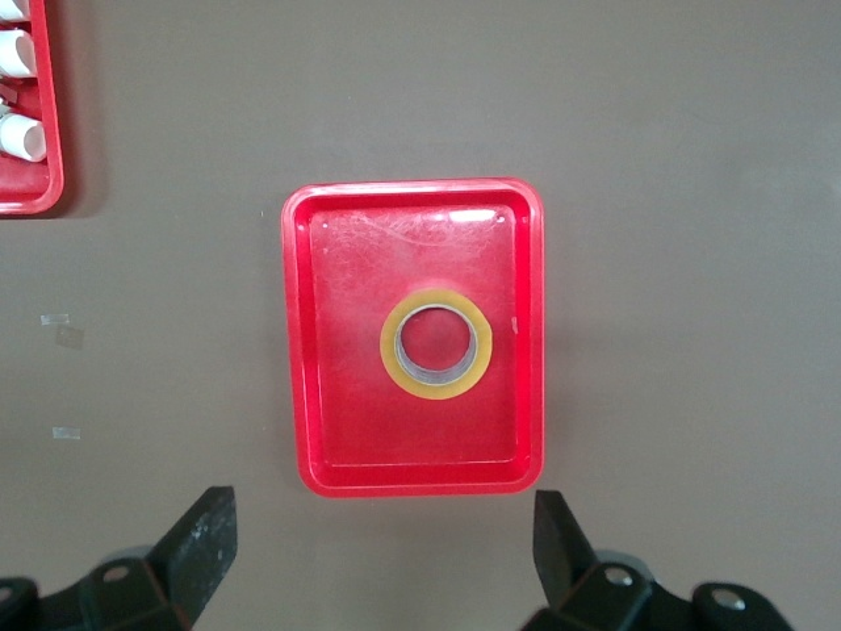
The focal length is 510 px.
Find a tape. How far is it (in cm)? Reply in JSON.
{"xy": [422, 381], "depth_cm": 51.8}
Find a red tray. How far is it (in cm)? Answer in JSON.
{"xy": [369, 249], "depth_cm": 54.7}
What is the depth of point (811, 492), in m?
0.574
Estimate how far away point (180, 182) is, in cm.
54.1
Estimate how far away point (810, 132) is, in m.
0.524
